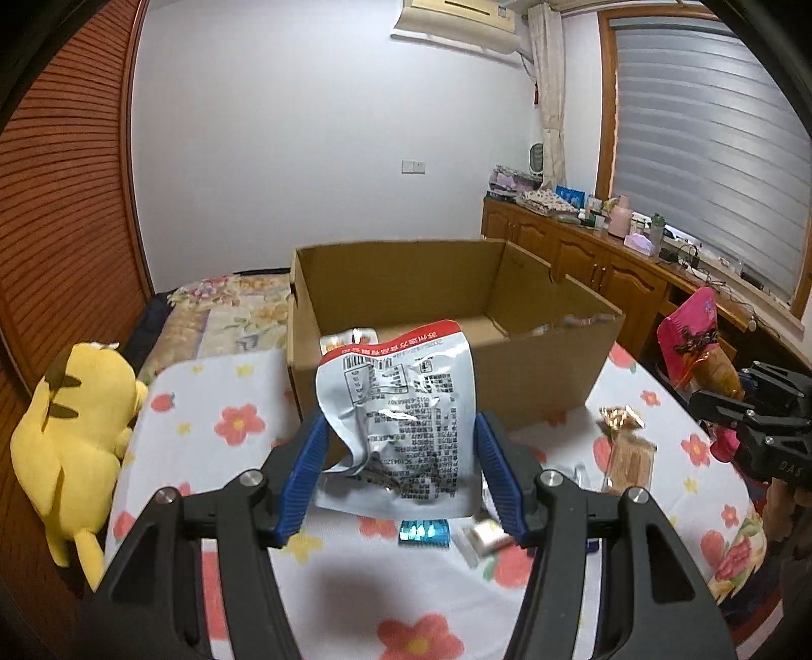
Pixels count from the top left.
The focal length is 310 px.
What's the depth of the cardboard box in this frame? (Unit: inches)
18.1
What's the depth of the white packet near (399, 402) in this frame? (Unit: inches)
4.4
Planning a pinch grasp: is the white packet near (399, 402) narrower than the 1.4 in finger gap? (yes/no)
No
